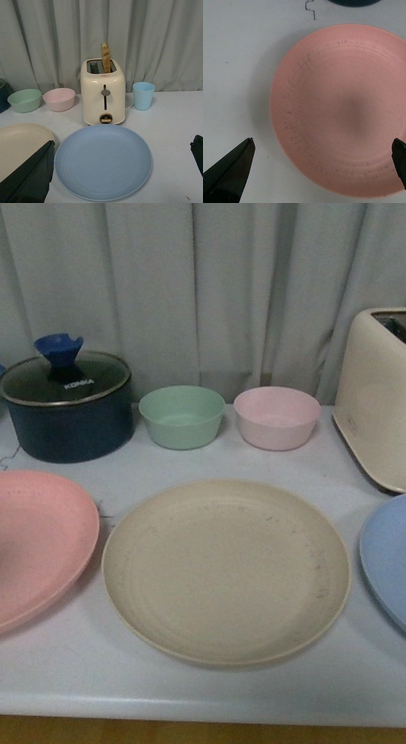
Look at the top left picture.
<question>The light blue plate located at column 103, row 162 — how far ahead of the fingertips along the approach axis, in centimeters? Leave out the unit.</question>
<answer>20.1</answer>
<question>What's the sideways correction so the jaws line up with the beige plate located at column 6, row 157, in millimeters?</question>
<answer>left by 254</answer>
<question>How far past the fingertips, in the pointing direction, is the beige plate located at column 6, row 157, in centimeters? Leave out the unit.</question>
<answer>22.1</answer>
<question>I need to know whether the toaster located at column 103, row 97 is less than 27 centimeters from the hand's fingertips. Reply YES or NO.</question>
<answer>NO.</answer>
